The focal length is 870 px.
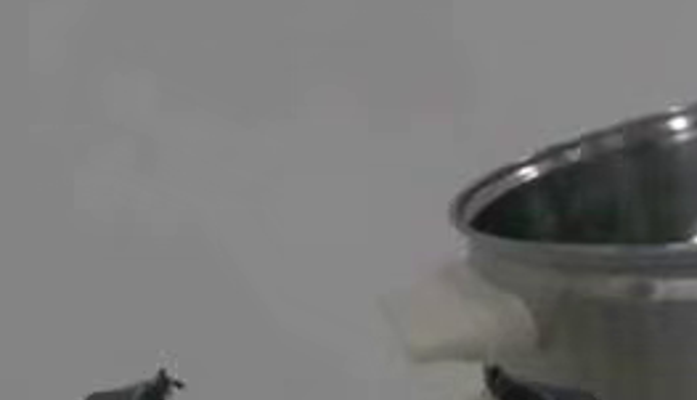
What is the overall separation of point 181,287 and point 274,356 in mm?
87

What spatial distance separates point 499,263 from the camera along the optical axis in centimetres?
32.7

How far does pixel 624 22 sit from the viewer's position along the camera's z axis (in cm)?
64.6

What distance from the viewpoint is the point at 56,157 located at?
1.979 feet

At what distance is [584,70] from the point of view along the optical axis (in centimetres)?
64.9

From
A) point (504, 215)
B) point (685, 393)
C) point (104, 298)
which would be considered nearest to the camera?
point (685, 393)

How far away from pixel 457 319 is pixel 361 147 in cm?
31.9

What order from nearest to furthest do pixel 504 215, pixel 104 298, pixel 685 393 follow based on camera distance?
pixel 685 393 < pixel 504 215 < pixel 104 298

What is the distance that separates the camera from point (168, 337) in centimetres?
63.8

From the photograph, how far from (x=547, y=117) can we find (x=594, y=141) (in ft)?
0.642

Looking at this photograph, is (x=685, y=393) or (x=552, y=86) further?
(x=552, y=86)

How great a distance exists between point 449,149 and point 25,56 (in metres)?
0.308

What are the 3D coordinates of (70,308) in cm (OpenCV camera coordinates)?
(-20.3, 7.9, 62.4)

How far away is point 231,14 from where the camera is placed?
1.983ft

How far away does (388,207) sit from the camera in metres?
0.645

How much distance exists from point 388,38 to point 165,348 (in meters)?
0.278

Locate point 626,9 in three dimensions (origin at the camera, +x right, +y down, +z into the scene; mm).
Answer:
(200, -138, 644)

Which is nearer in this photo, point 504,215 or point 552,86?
point 504,215

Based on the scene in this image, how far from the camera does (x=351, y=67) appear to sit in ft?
2.045

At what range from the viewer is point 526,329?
0.316 meters

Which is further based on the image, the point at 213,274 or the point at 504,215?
the point at 213,274

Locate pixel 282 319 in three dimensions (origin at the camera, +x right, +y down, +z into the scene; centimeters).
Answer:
(-5.0, 8.8, 64.8)

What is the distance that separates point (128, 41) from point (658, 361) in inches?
17.17
